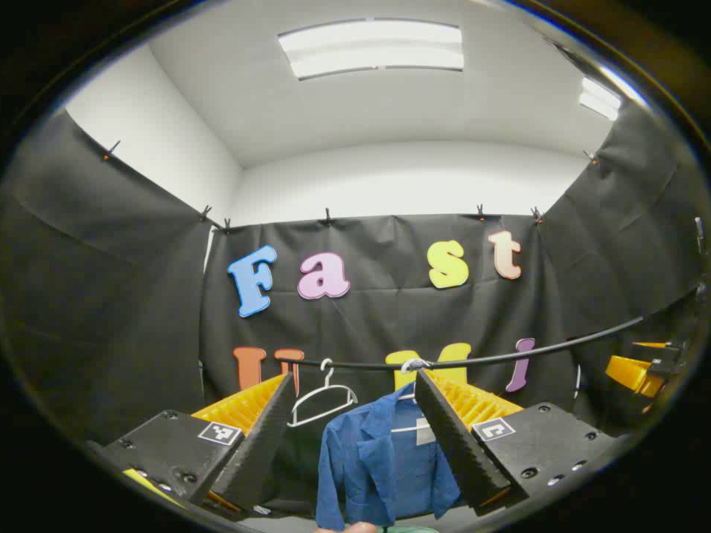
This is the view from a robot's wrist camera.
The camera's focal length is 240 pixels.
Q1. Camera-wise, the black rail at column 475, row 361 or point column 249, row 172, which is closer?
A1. black rail at column 475, row 361

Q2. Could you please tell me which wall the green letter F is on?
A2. The letter F is blue, on the back wall.

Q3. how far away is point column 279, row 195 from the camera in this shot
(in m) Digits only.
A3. 1.91

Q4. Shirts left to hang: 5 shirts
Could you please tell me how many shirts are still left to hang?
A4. There are 5 shirts left to hang.

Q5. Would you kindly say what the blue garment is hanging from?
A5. The blue garment is on a hanger that hangs from the black rail.

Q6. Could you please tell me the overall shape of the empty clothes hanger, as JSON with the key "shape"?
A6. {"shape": "triangular"}

